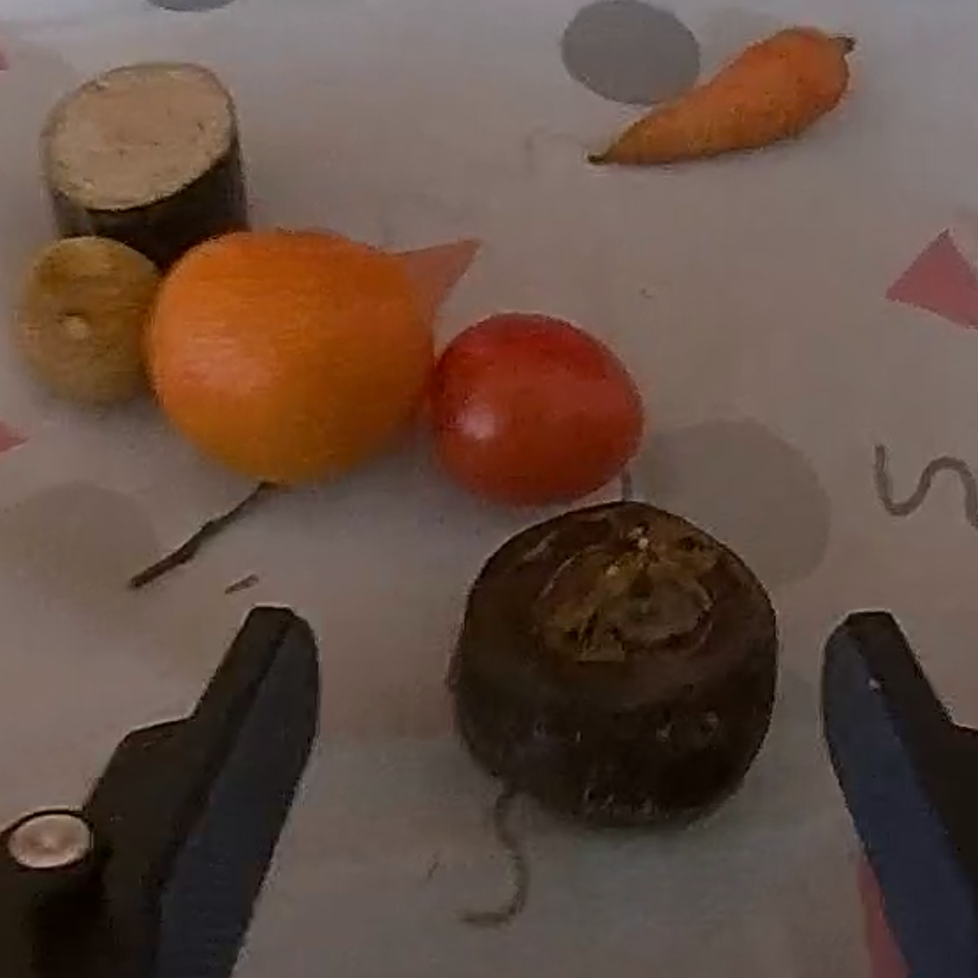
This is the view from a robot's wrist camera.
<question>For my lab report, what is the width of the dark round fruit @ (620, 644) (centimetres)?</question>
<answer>about 4.1 cm</answer>
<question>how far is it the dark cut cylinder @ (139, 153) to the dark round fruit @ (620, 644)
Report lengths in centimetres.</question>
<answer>about 10.9 cm</answer>
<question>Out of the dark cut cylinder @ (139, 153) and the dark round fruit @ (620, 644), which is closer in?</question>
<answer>the dark round fruit</answer>
